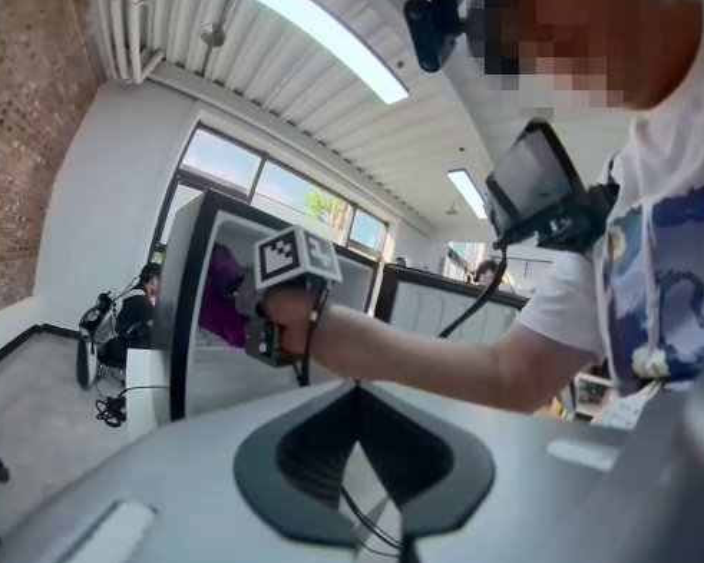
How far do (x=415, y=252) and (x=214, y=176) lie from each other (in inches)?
141.15

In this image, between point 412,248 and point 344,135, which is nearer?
point 344,135

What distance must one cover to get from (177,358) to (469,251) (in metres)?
4.415

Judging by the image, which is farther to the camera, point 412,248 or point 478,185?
point 412,248

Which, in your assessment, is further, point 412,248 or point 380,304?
point 412,248

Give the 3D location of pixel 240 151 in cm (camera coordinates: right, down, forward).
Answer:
(-136.0, -157.9, 219.2)

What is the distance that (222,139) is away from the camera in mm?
2022

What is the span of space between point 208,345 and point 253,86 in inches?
99.15

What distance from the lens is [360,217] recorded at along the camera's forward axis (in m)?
3.612

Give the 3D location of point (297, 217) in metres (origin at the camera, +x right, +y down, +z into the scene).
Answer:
(-0.769, -0.911, 2.906)

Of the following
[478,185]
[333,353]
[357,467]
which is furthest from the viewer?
[478,185]

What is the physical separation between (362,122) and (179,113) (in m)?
1.908

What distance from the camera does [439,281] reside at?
477mm

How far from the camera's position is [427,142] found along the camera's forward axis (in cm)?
196.8

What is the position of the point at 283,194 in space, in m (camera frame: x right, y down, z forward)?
(-0.925, -1.174, 2.688)

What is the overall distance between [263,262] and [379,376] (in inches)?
7.19

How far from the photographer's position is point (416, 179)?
2.789m

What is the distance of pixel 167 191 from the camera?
1696mm

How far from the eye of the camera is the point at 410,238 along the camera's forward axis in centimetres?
405.4

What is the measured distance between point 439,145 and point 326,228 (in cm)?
196.3

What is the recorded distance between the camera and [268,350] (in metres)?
0.238

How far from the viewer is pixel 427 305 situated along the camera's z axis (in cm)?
48.8

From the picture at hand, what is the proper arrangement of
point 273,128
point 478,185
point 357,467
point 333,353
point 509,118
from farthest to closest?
point 478,185, point 273,128, point 509,118, point 357,467, point 333,353
